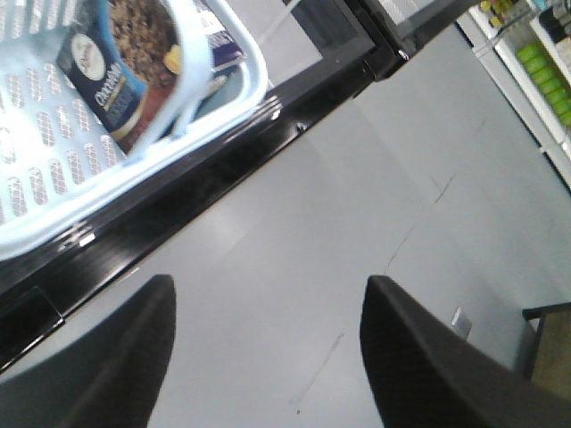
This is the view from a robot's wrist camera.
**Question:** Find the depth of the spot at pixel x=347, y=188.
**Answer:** Approximately 1.833 metres.

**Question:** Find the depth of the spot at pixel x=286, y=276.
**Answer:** Approximately 1.483 metres.

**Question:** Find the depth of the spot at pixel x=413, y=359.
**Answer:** Approximately 0.079 metres.

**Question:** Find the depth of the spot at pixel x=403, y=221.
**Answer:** Approximately 1.982 metres.

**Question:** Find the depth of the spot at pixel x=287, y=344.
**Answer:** Approximately 1.388 metres.

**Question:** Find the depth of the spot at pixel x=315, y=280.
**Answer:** Approximately 1.550 metres.

